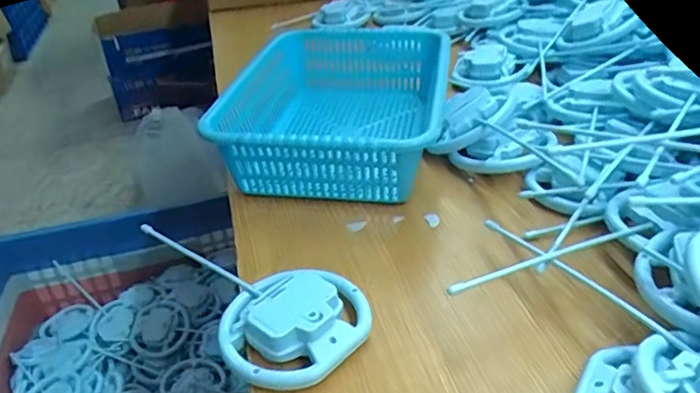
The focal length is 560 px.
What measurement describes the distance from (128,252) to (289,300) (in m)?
0.89

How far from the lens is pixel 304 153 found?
0.50m

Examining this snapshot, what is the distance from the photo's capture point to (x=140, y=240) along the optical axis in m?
1.16

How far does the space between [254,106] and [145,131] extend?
1.36m

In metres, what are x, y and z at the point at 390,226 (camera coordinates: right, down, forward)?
(0.036, 0.028, 0.507)

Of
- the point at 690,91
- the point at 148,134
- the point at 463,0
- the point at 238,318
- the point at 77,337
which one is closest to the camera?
the point at 238,318

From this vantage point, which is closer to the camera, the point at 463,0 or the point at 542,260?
the point at 542,260

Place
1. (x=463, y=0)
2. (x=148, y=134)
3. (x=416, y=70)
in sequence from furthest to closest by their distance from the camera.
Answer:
(x=148, y=134) > (x=463, y=0) > (x=416, y=70)

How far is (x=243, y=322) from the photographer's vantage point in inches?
15.03

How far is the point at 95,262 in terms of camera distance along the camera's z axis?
1.16m

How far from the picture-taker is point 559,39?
735 mm

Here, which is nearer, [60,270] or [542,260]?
[542,260]

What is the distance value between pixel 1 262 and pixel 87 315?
0.20m

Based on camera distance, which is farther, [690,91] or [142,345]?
[142,345]

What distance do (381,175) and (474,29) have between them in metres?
0.50

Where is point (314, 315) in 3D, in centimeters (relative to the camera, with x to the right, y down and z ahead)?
(-2.4, 8.0, 37.1)

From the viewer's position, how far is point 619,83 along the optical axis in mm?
554

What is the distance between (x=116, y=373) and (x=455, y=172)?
76.1 centimetres

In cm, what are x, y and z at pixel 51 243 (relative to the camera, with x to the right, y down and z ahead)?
(-59.7, 9.3, 111.2)

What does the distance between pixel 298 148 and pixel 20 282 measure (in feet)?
3.04

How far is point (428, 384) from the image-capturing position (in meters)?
0.36

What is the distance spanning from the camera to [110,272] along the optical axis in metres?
1.17

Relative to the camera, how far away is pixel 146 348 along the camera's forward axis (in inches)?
39.96
